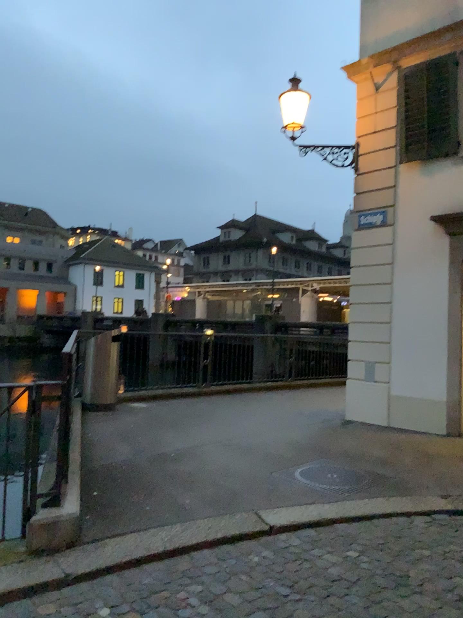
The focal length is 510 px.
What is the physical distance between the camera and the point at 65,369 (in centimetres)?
337

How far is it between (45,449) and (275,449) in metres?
2.35

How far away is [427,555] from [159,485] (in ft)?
6.87

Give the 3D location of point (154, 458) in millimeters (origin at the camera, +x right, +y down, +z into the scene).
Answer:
(-687, 1410, 4621)

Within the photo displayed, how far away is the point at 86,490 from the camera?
4.03m

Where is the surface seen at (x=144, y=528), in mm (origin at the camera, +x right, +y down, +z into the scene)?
(-557, 1468, 3324)

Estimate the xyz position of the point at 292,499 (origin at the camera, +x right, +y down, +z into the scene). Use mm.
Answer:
(497, 1600, 4156)

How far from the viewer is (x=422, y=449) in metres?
4.93

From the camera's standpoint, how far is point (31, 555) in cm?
309

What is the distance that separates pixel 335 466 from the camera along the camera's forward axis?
4668 mm

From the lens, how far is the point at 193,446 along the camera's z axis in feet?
16.1

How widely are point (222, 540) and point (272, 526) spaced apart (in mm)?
358

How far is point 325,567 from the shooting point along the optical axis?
2.93 meters

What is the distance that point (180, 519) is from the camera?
3.54m

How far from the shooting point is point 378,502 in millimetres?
4012
